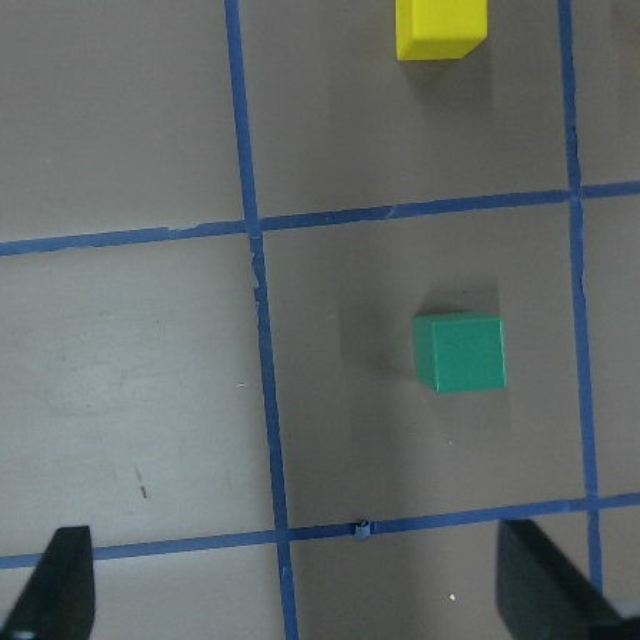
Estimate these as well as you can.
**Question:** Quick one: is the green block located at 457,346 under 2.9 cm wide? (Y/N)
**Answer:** N

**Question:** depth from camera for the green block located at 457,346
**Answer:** about 44.8 cm

